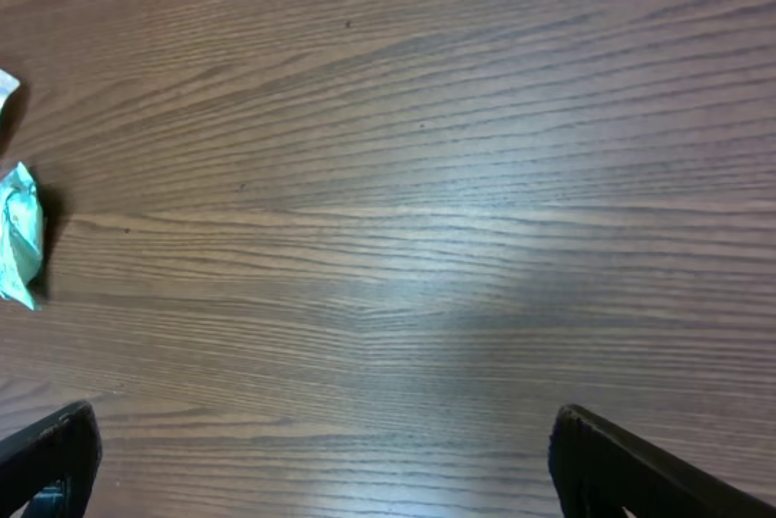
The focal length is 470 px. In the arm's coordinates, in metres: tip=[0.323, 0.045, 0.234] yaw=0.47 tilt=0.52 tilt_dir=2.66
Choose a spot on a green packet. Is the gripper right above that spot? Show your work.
Green packet: pixel (5, 264)
Going straight down, the gripper lands at: (432, 302)
Gap right in the picture ≈ -0.372 m
Gap up in the picture ≈ 0.021 m
Picture right, in the arm's axes = (cos(yaw), sin(yaw)) = (cos(0.47), sin(0.47)) = (0.892, 0.453)
Picture up, in the arm's axes = (-sin(yaw), cos(yaw)) = (-0.453, 0.892)
Move = gap right × picture right + gap up × picture up = -0.372 × (0.892, 0.453) + 0.021 × (-0.453, 0.892) = (-0.341, -0.150) m
Target = tip + move = (0.323, 0.045) + (-0.341, -0.150) = (-0.018, -0.105) m
Length of the move = √((-0.341)² + (-0.150)²) = 0.373 m
Lined up (within 0.02 m)? 0.373 ≥ 0.02, so no
